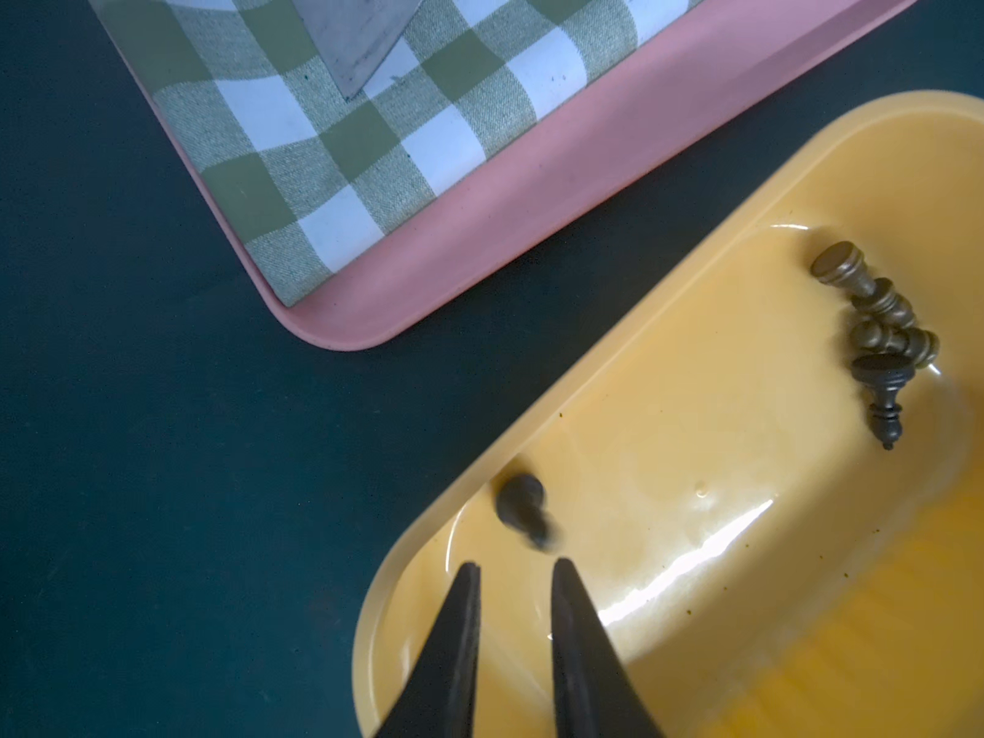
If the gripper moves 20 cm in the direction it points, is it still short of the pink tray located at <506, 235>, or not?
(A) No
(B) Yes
(A)
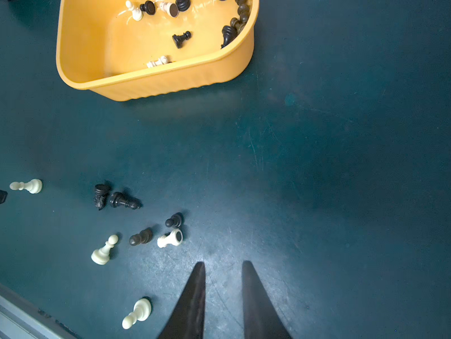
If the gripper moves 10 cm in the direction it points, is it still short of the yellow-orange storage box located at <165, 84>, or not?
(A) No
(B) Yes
(B)
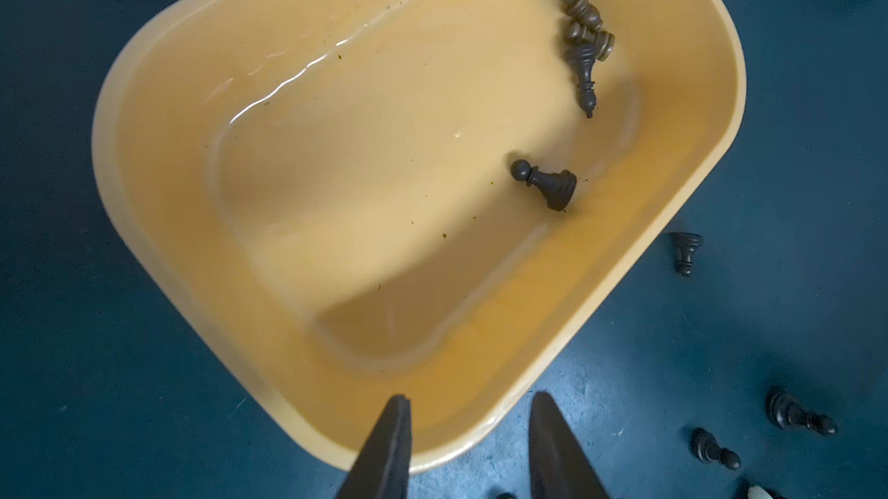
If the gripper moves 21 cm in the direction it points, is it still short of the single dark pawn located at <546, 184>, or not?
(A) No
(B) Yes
(A)
